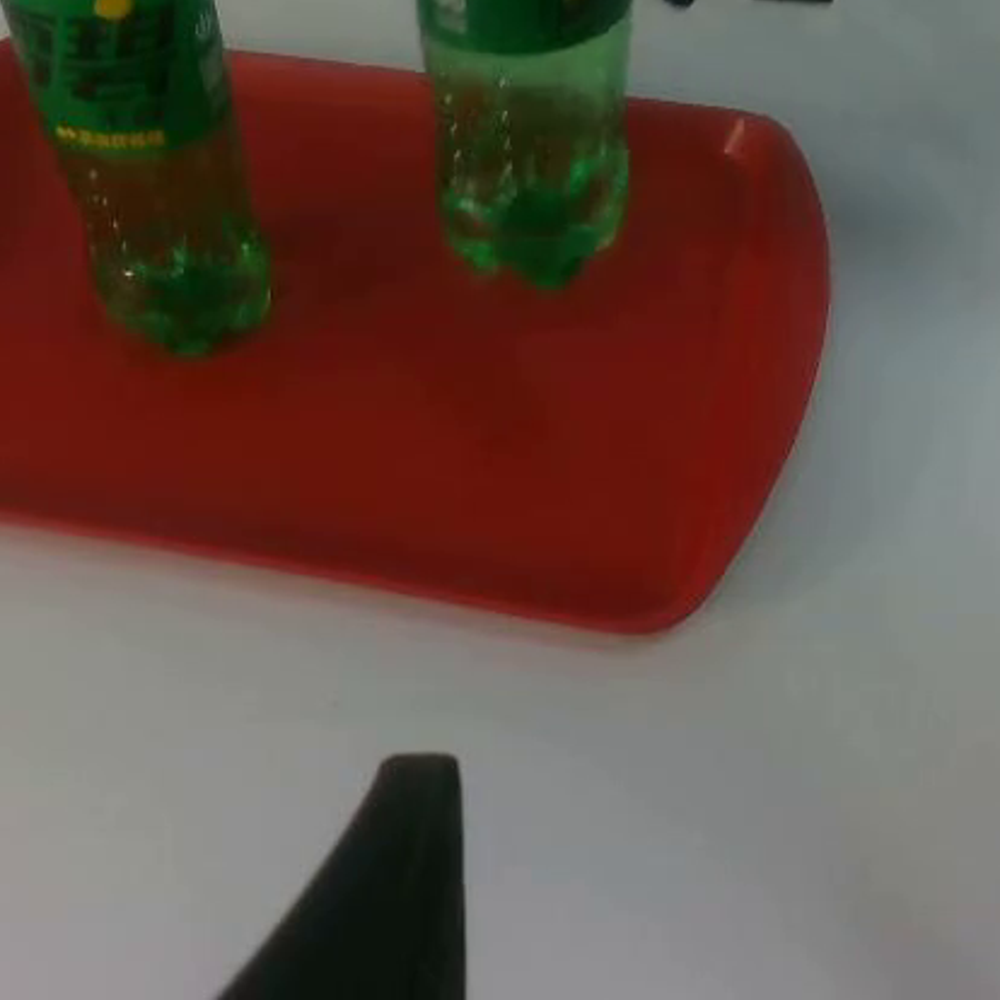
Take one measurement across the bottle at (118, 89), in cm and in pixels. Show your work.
Actual size: about 6.0 cm
Edges: (41, 115), (224, 54)
Size in the image = sqrt((224 - 41)^2 + (115 - 54)^2) = 193 px
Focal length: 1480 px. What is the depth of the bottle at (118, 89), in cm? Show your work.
Depth = focal length * actual size / size in the image = 1480 * 6.0 / 193 = 46.0 cm
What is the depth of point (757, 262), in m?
0.55
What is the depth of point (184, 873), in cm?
41.6
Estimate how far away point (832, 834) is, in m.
0.42
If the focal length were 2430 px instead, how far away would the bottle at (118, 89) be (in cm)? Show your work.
Depth = focal length * actual size / size in the image = 2430 * 6.0 / 193 = 75.5 cm
